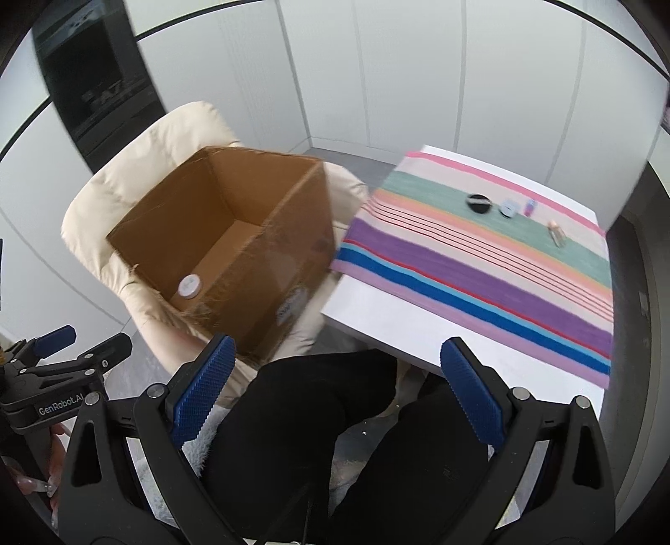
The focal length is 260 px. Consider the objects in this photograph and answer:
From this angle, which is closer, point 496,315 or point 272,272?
point 272,272

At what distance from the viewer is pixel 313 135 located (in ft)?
4.873

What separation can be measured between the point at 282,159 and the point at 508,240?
17.34 inches

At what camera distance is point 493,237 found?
0.433 meters

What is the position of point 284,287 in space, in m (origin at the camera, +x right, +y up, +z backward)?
(-0.071, -0.031, -0.353)

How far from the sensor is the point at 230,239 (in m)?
0.571

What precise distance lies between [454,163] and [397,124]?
69.0cm

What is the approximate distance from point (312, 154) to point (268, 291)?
1.390m

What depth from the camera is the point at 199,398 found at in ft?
0.238

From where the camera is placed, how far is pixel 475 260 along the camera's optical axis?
410 mm

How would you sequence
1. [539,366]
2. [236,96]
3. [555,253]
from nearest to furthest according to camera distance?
[539,366], [555,253], [236,96]

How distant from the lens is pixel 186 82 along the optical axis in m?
0.712

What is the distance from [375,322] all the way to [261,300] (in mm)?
172

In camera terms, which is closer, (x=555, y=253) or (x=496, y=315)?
(x=496, y=315)

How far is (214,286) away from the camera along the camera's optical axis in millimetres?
238

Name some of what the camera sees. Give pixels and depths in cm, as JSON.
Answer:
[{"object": "counter", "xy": [377, 323], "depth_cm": 37.8}, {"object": "striped cloth", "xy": [482, 260], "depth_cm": 40.9}, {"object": "pale blue round lid", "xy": [509, 208], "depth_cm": 45.7}, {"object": "black round compact", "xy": [478, 202], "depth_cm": 47.0}, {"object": "small white-lidded jar", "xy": [189, 286], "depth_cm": 48.4}, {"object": "small purple bottle", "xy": [530, 206], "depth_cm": 45.1}]

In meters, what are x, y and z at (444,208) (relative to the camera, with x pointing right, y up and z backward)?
(0.222, 0.115, -0.490)

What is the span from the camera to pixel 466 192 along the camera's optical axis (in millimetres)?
508
